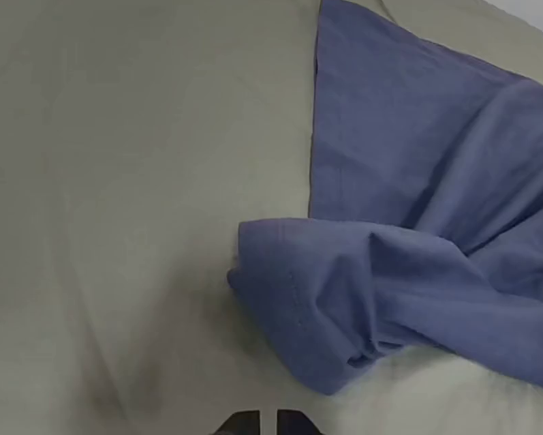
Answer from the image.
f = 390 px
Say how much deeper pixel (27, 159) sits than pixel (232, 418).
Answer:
11.4 cm
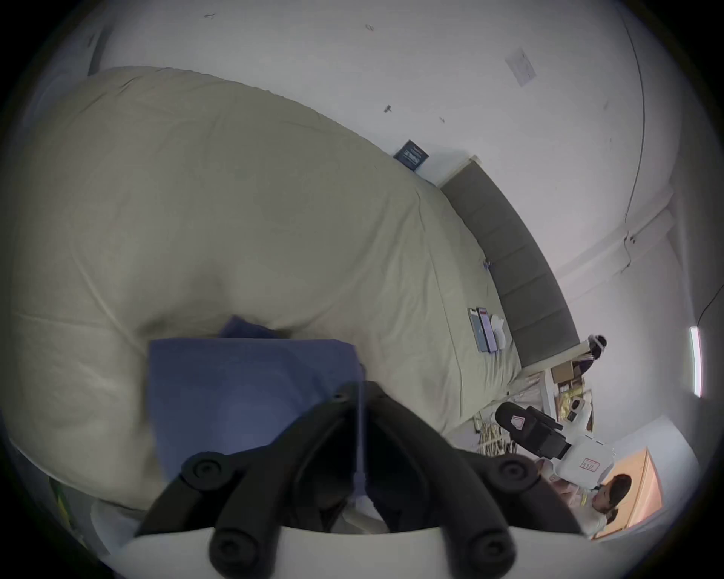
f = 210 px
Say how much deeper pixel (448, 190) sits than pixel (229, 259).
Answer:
99.3 cm
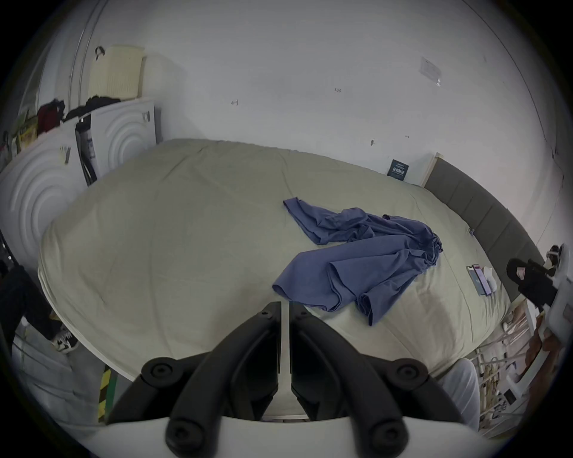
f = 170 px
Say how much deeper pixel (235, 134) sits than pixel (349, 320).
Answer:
77.8 cm
